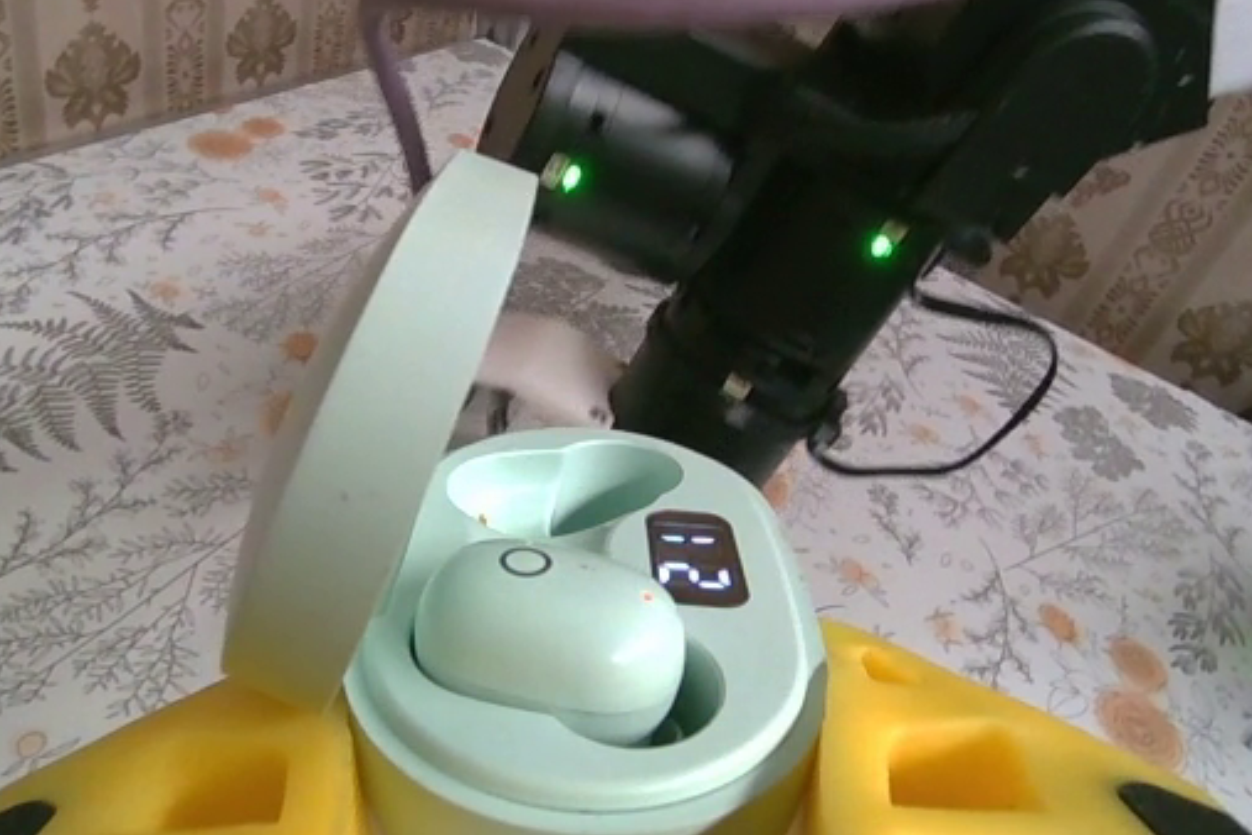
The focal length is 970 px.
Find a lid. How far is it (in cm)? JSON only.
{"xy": [388, 379], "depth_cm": 5.7}
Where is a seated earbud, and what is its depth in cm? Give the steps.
Pixel: (532, 626)
Endpoints: (426, 589), (679, 675)
Apparent size = √((679 − 426)² + (675 − 589)²) = 267 px
Real size ≈ 2.0 cm
Depth = focal length × real size / apparent size = 970 × 2.0 / 267 = 7.3 cm
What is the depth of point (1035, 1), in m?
0.207
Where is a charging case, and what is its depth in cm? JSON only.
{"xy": [537, 823], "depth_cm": 6.2}
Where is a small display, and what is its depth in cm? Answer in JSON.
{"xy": [695, 559], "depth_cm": 8.8}
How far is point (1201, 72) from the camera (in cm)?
22.1
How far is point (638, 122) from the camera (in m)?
0.231
